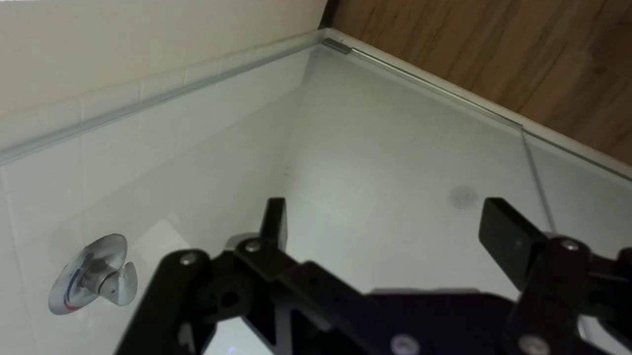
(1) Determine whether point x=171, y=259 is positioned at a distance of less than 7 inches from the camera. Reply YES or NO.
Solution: YES
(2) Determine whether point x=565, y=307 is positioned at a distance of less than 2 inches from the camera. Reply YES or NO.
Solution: NO
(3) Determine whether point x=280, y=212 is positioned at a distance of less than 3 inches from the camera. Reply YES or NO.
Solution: NO
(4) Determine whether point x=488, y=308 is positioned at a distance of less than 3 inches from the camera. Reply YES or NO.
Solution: NO
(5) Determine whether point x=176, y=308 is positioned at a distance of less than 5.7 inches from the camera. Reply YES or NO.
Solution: YES
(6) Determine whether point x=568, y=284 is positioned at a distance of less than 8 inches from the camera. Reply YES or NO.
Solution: YES
